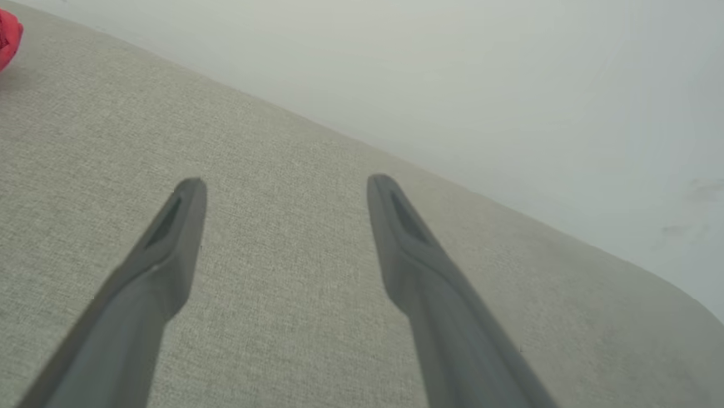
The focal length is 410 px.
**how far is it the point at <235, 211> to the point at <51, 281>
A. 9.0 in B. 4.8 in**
B

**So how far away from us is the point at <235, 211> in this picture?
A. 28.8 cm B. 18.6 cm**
A

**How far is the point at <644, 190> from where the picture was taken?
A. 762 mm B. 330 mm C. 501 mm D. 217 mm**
A

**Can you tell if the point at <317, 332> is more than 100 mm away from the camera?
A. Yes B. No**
A

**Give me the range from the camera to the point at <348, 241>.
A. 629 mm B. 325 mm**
B

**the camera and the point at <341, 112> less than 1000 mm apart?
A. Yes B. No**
A

